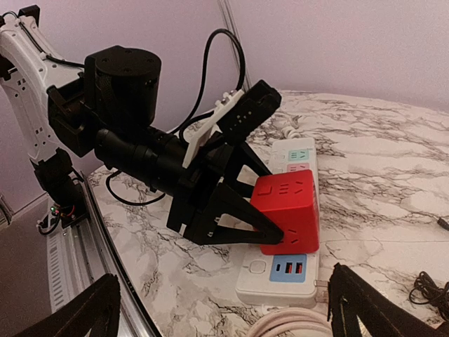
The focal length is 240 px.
How is the red cube plug positioned relative to the gripper's fingertips? Answer with x, y, z in centimeters, where the camera axes are x right, y down, z forward. -> (5.8, -2.5, 11.8)
In the camera's frame, with x right, y down, z forward, what is the (x, y, z) position of the power strip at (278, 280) in centimeters? -> (5.6, 10.6, 20.5)
